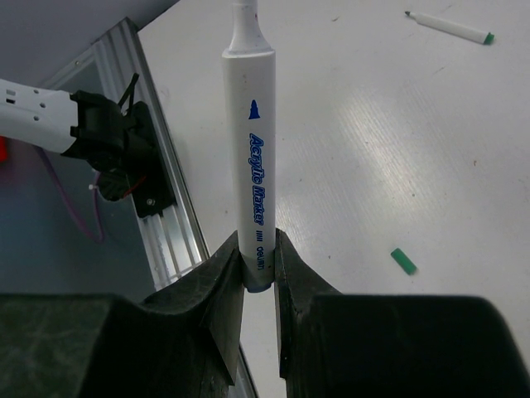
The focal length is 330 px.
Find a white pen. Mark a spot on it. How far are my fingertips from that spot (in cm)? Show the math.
Where the fingertips would meet: pixel (259, 237), depth ≈ 14.9 cm
White pen: pixel (479, 36), depth ≈ 39.3 cm
Ahead = object depth - fingertip depth = 39.3 - 14.9 = 24.4 cm
Right of the fingertips ≈ 25.8 cm
Down from the fingertips ≈ -21.4 cm
Straight-line distance = √(ahead² + right² + down²) = √(24.4² + 25.8² + (-21.4)²) = 41.5 cm
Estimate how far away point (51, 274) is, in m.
0.576
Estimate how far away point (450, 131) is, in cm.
38.8
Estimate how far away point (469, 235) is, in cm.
36.2
